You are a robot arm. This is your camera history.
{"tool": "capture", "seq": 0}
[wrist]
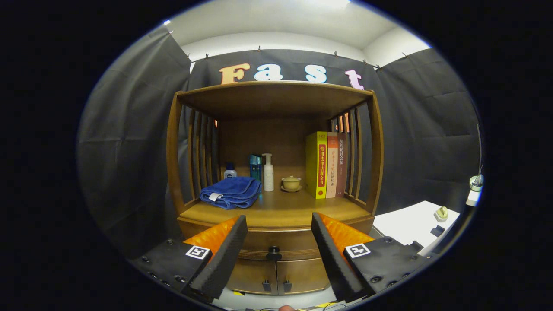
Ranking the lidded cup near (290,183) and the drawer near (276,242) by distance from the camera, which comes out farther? The lidded cup.
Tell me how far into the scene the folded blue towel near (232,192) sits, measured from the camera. Around 44.0 cm.
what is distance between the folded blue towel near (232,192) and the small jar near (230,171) Around 23.8 cm.
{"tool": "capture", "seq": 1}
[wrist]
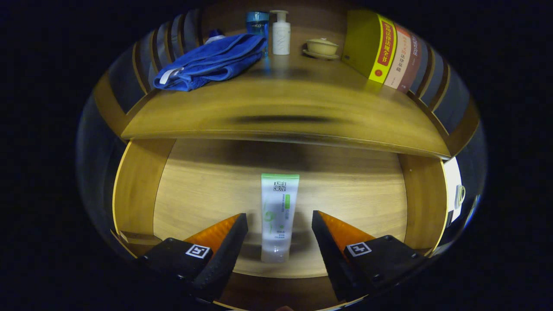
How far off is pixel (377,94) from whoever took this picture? Around 15.4 cm.
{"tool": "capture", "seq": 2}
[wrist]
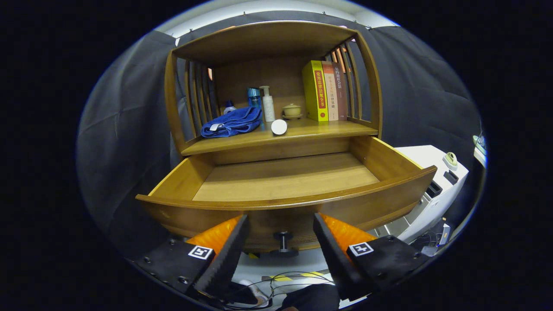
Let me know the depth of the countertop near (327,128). Around 36.6 cm.
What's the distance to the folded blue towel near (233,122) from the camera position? Around 39.8 cm.
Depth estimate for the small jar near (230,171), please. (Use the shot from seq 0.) Around 65.5 cm.
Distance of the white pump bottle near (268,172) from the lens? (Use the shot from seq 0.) Around 66.9 cm.
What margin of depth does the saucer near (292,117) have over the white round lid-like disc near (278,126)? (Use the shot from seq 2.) Around 24.3 cm.
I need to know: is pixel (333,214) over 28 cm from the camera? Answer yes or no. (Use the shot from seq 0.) Yes.
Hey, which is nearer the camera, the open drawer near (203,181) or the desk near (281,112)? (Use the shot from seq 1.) The desk.
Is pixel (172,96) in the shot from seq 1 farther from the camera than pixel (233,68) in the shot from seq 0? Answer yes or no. No.
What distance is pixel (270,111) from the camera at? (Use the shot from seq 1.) Around 12.2 cm.
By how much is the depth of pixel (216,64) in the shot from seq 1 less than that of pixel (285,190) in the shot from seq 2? 21.6 cm.
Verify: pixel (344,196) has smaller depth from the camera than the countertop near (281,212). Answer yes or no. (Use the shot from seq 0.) No.
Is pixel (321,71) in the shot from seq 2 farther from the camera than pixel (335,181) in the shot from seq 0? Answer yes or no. No.
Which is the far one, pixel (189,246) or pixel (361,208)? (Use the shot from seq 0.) Pixel (361,208).
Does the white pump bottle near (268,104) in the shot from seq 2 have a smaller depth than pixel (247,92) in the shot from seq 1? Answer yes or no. No.
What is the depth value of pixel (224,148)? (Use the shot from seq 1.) Around 26.4 cm.
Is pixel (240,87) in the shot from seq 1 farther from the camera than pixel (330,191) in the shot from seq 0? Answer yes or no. No.
